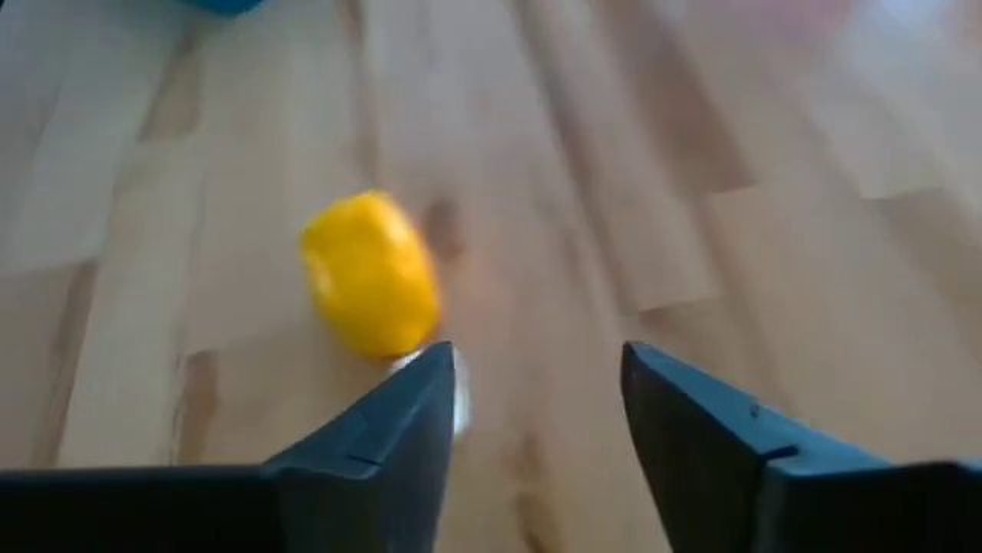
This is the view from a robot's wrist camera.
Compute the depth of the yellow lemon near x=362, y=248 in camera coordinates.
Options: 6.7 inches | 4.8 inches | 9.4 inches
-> 6.7 inches
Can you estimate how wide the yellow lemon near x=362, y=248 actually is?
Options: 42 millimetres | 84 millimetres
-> 42 millimetres
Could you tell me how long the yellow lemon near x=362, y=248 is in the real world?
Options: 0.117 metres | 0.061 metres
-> 0.061 metres
